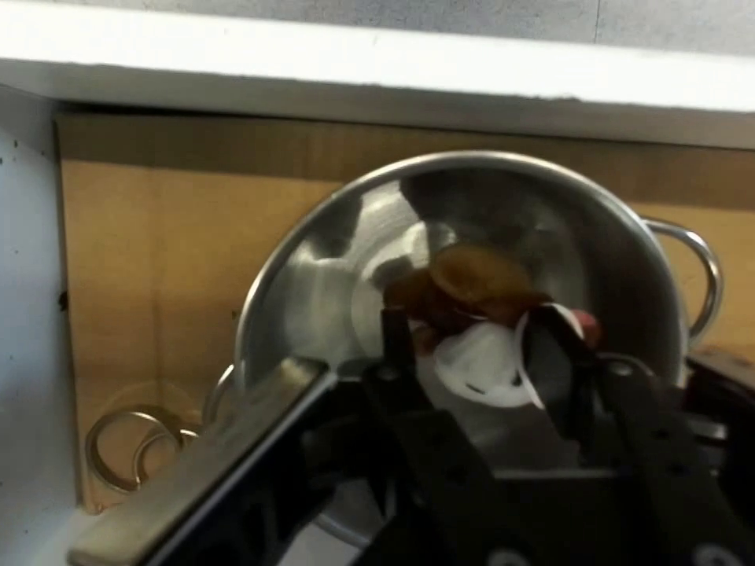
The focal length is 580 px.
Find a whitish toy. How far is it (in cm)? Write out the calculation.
Pixel: (476, 365)
Endpoints: (467, 329), (487, 404)
Span in the image = sqrt((487 - 467)^2 + (404 - 329)^2) = 78 px
Actual span: about 2.3 cm
Depth = focal length * actual span / span in the image = 580 * 2.3 / 78 = 17.1 cm
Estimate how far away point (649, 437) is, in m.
0.095
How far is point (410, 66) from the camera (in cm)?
12.3
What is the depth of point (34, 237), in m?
0.182
